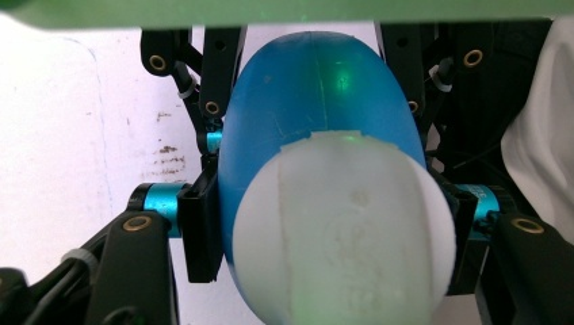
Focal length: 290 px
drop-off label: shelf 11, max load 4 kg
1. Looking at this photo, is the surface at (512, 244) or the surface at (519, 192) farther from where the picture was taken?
surface at (519, 192)
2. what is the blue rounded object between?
it's between the two black gripper fingers.
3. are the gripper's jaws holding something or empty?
holding something
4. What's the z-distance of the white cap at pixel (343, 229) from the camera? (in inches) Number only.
2.1
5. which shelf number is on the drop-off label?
shelf 11
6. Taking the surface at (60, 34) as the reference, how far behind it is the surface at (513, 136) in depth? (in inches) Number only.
4.5
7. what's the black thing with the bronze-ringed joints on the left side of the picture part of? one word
gripper
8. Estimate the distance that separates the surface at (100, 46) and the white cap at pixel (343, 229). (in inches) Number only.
12.8
